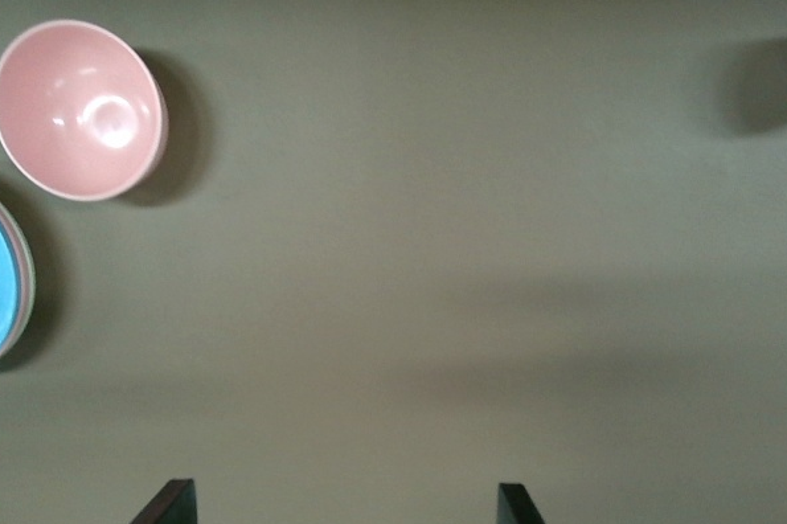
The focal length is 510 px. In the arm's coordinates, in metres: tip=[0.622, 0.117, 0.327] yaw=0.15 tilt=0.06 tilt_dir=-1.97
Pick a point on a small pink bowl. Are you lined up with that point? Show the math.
Small pink bowl: at (80, 111)
Going straight down, the gripper lands at: (381, 315)
Gap right in the picture ≈ -0.260 m
Gap up in the picture ≈ 0.186 m
Picture right, in the arm's axes = (cos(yaw), sin(yaw)) = (cos(0.15), sin(0.15)) = (0.989, 0.149)
Picture up, in the arm's axes = (-sin(yaw), cos(yaw)) = (-0.149, 0.989)
Move = gap right × picture right + gap up × picture up = -0.260 × (0.989, 0.149) + 0.186 × (-0.149, 0.989) = (-0.285, 0.145) m
Goal = tip + move = (0.622, 0.117) + (-0.285, 0.145) = (0.337, 0.262) m
Distance to move = √((-0.285)² + 0.145²) = 0.320 m
Lined up (within 0.02 m)? 0.320 ≥ 0.02, so no
